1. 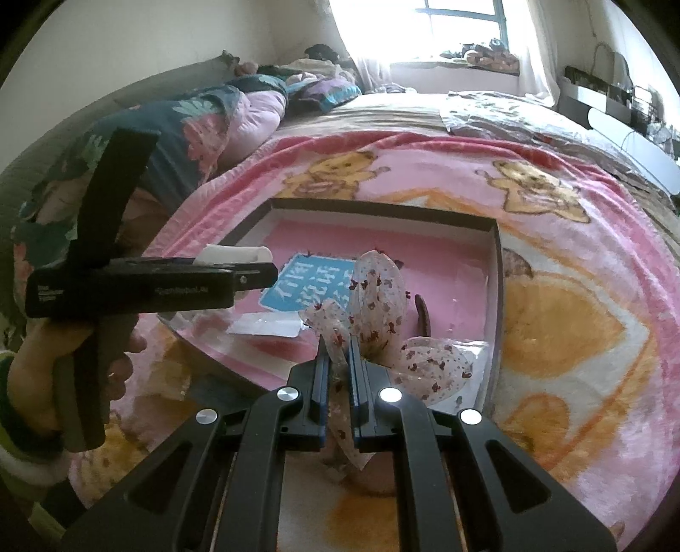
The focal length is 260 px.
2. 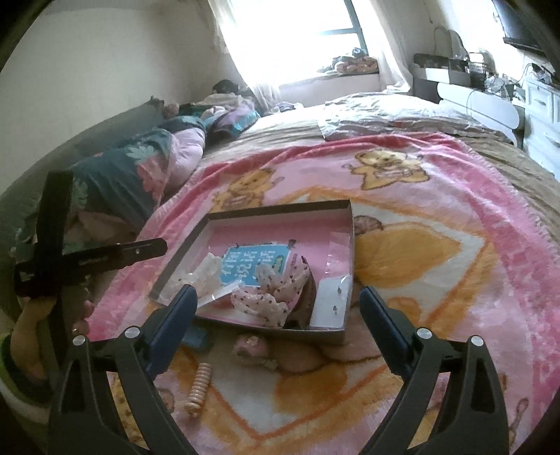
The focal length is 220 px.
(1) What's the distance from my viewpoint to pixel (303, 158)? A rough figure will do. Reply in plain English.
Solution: 0.61 m or so.
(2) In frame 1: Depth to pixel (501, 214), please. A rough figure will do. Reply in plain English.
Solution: Somewhere near 0.29 m.
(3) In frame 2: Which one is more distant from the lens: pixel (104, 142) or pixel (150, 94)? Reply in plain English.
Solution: Pixel (150, 94) is the farther one.
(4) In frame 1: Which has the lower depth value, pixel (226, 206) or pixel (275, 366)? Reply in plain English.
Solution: Pixel (275, 366) sits closer.
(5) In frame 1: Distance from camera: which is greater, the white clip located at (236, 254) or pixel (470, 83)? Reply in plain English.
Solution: Pixel (470, 83) sits farther back.
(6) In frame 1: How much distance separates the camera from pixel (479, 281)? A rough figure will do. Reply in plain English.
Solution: That's 0.23 m.
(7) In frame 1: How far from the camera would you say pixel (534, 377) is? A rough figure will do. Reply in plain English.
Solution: Roughly 0.15 m from the viewpoint.
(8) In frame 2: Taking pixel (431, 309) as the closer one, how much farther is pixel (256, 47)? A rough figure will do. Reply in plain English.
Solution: Pixel (256, 47) is farther by 1.75 m.
